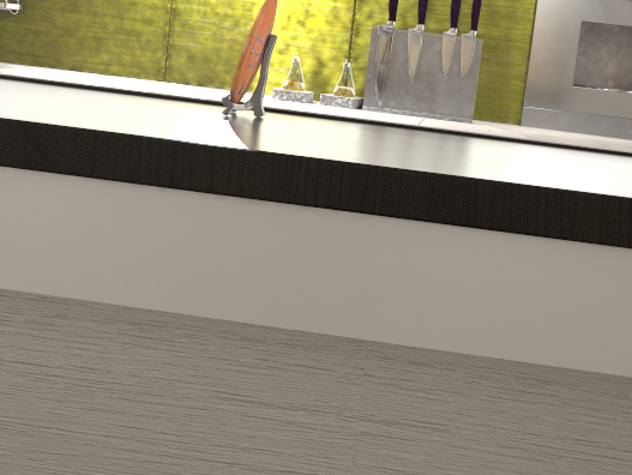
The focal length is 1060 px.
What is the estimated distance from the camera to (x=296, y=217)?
1.19 m

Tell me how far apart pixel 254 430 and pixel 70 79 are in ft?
4.95

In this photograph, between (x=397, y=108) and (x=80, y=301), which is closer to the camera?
(x=80, y=301)

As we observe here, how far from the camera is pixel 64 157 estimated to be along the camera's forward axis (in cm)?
121

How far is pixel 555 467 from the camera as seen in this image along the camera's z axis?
1399 mm

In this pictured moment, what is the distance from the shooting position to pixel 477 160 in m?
1.39

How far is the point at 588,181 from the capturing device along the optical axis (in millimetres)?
1284

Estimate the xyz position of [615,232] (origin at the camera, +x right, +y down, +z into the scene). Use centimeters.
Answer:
(32, -1, 113)

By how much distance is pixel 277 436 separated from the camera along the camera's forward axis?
145 centimetres

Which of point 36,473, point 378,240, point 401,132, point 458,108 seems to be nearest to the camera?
point 378,240

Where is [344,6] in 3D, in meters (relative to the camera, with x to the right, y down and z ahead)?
(0.08, -0.64, 2.93)

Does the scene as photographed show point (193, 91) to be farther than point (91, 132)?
Yes

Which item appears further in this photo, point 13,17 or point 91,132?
point 13,17

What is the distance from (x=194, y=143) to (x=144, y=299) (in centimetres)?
19

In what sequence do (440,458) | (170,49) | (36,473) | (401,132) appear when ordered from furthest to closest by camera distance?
1. (170,49)
2. (401,132)
3. (36,473)
4. (440,458)

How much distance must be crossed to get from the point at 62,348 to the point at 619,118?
1861 millimetres

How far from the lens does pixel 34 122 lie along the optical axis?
1217mm

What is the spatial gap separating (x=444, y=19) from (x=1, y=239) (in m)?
1.89

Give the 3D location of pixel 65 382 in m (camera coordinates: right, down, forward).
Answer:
(-0.34, 0.20, 1.49)

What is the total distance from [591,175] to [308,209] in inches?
16.1

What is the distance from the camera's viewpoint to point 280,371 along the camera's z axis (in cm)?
144

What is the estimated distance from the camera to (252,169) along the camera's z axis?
1.18m

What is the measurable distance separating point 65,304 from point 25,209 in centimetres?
26
